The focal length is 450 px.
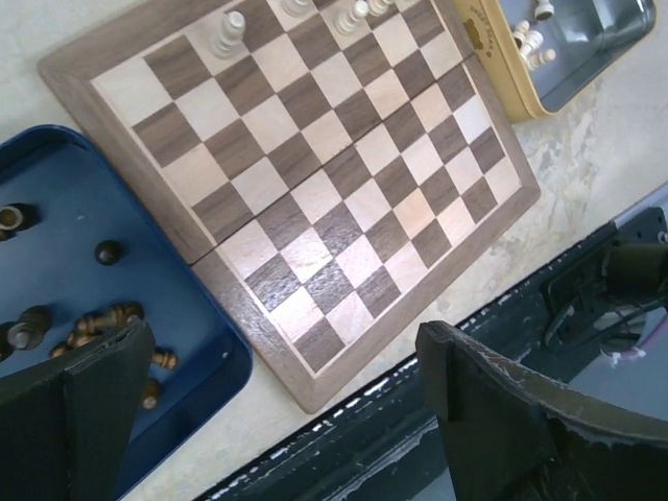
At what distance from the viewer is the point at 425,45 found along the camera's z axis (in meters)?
0.353

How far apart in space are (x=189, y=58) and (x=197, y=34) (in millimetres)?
17

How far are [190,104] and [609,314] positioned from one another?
46.7 cm

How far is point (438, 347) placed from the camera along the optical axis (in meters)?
0.133

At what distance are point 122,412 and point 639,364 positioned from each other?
58.6 centimetres

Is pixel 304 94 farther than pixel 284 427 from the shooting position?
No

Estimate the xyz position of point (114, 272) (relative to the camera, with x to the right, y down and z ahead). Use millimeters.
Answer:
(-142, 14, 282)

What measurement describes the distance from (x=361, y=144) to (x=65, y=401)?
0.276 metres

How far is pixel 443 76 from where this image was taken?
0.361m

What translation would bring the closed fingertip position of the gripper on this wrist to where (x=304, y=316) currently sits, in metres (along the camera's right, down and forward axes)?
(-0.007, 0.021, 0.173)

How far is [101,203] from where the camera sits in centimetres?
27.6

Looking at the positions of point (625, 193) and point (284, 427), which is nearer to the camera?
point (284, 427)

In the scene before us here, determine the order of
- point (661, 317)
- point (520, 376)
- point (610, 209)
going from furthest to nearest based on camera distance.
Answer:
point (661, 317)
point (610, 209)
point (520, 376)

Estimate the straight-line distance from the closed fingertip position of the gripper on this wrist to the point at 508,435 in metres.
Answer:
0.077

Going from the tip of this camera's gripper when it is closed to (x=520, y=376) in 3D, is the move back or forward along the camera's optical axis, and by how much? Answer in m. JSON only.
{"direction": "back", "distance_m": 0.050}

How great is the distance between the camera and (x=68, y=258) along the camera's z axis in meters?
0.271

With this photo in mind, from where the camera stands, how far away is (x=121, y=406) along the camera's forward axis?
118 mm

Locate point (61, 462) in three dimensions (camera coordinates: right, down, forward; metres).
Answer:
(-0.057, 0.044, 0.089)

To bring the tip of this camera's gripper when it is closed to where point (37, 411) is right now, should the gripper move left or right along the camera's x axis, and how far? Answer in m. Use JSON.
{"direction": "left", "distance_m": 0.041}

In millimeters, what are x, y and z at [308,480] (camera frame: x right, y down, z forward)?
(-21, 182, 352)

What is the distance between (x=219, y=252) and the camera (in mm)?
290

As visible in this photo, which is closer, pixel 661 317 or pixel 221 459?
pixel 221 459

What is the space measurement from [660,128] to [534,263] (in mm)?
248

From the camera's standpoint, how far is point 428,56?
0.355 meters

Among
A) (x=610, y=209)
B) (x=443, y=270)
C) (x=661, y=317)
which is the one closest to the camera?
(x=443, y=270)

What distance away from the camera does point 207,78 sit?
0.282m

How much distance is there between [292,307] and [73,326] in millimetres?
141
